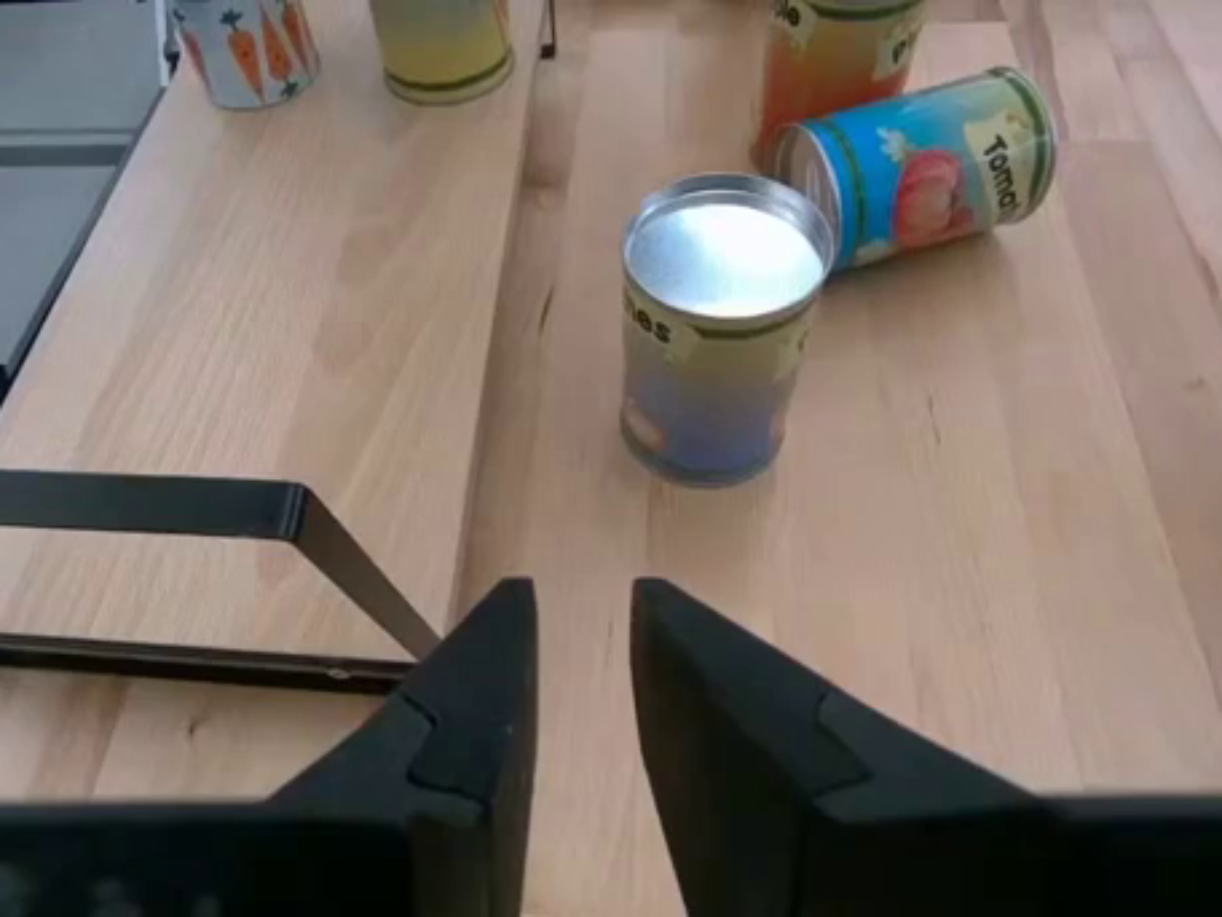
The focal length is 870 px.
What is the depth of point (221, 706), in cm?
31.9
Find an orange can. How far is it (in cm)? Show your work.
Pixel: (842, 41)
Opposite edges: (765, 85), (901, 85)
Apparent size = 901 − 765 = 136 px
Real size ≈ 5.8 cm
Depth = focal length × real size / apparent size = 870 × 5.8 / 136 = 37.1 cm
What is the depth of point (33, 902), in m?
0.034
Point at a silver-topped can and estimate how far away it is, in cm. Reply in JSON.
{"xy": [730, 239], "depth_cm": 28.6}
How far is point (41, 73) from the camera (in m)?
2.050
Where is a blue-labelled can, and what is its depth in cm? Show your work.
Pixel: (920, 170)
Opposite edges: (899, 98), (939, 242)
Apparent size = √((939 − 899)² + (242 − 98)²) = 149 px
Real size ≈ 6.2 cm
Depth = focal length × real size / apparent size = 870 × 6.2 / 149 = 36.2 cm
